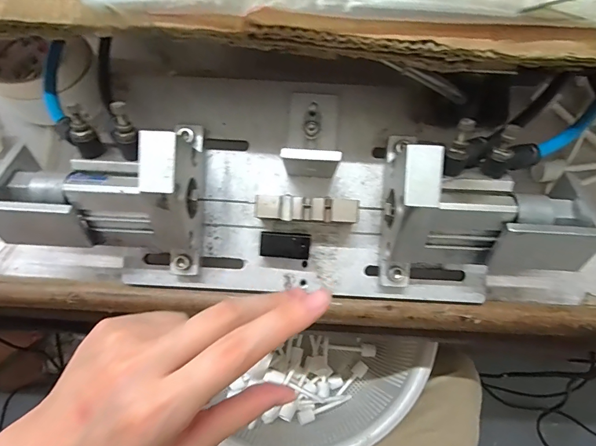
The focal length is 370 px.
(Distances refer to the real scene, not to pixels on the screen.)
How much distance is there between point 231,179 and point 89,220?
0.331 ft

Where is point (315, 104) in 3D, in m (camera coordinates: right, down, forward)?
(0.014, -0.087, 0.285)

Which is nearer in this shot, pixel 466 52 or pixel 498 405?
pixel 466 52

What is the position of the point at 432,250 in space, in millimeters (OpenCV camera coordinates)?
(89, 19, 242)

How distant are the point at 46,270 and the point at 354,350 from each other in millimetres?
405

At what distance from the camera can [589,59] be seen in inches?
7.86

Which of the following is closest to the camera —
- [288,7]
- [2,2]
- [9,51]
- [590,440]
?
[288,7]

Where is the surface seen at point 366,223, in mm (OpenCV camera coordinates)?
(53, 1, 286)

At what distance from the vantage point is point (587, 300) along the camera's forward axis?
0.294 metres

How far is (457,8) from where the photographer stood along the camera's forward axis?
0.191m

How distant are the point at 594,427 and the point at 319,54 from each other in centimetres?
119.1

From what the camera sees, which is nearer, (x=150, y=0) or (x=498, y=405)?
(x=150, y=0)

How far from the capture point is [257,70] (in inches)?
13.19

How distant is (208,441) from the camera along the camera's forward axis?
17.2 cm

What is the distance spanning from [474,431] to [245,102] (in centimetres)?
46.7

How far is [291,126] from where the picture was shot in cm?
28.5

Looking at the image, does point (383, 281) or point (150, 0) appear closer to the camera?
point (150, 0)

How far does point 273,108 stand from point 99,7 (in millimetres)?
121

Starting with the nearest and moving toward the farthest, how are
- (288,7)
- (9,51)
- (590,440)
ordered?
1. (288,7)
2. (9,51)
3. (590,440)

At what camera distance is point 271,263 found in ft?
0.937

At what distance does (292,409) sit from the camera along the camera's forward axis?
47.7 cm

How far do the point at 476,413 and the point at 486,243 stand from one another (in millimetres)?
346

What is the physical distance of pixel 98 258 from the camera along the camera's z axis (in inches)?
12.23
